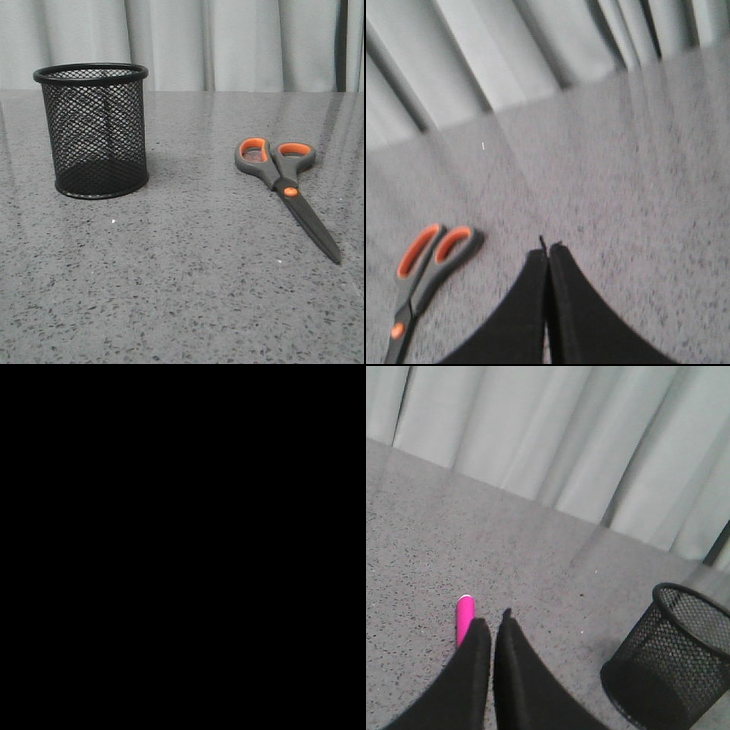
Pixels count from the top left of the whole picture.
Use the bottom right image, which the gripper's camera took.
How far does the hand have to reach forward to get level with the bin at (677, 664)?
13.4 centimetres
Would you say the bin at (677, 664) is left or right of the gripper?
right
